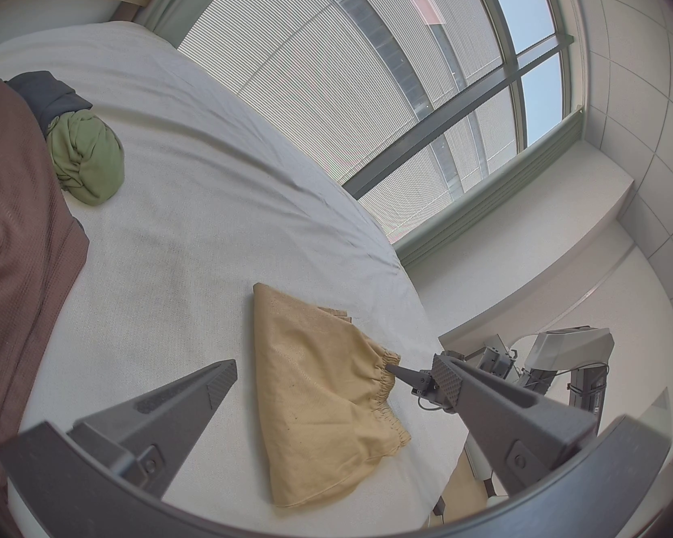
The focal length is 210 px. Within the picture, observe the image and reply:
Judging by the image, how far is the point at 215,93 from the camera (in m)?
0.528

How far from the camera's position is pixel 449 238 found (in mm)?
1890

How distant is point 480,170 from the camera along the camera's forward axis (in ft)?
4.997

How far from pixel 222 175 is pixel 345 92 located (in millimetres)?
1047

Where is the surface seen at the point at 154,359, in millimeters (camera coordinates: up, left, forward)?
(-82, 158, 138)

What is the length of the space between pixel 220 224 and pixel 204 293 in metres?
0.123

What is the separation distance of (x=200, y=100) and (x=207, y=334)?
0.641 m

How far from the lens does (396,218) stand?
1748 millimetres

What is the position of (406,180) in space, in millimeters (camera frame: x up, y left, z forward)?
(661, -533, 1460)

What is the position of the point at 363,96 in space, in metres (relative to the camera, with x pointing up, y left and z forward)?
(1.000, -0.167, 0.988)

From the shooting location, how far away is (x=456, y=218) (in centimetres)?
171.3

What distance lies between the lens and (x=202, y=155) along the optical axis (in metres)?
0.318

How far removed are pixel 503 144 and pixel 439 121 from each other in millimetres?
852

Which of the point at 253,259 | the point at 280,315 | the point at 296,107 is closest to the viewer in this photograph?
the point at 280,315

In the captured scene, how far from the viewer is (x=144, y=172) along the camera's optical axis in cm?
20.4

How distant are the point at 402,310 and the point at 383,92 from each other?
4.014 ft

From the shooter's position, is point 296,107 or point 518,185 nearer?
point 296,107

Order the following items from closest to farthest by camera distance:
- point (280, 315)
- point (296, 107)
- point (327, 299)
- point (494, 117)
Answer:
point (280, 315) → point (327, 299) → point (296, 107) → point (494, 117)

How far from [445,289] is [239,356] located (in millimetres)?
2026

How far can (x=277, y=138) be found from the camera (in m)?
0.808

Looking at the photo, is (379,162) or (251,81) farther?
(379,162)

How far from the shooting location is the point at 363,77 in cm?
89.2

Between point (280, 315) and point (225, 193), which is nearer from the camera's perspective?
point (280, 315)
